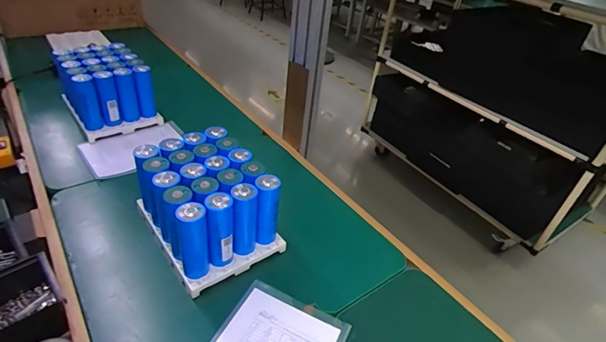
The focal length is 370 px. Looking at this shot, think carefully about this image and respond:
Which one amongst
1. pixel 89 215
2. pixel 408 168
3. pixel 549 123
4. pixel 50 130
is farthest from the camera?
pixel 408 168

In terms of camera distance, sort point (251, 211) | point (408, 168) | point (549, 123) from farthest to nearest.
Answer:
1. point (408, 168)
2. point (549, 123)
3. point (251, 211)

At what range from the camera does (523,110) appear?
202.8cm

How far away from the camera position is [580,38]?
1754mm

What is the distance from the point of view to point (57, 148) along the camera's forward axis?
2.777 ft

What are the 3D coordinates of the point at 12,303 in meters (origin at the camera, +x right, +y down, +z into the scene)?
(-0.440, 0.200, 0.562)

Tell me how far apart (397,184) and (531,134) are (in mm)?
861

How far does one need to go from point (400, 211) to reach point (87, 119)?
198.3cm

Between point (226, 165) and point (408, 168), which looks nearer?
point (226, 165)

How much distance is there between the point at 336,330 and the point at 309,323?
0.131 ft

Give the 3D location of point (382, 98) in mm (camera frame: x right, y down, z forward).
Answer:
(503, -462, 2361)

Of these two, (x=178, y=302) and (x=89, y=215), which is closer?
(x=178, y=302)

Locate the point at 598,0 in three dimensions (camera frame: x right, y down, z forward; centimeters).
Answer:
(149.6, -86.1, 187.9)

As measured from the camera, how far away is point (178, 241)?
20.91 inches

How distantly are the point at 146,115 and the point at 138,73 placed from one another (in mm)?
130

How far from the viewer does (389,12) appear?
201.8 cm

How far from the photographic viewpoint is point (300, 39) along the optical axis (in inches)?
31.01

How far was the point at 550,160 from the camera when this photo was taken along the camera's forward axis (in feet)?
5.648

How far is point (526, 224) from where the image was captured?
185.7 cm

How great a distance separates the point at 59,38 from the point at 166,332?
1.415m

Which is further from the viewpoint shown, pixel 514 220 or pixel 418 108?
pixel 418 108

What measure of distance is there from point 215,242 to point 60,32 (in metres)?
1.395

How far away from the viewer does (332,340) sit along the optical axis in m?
0.536
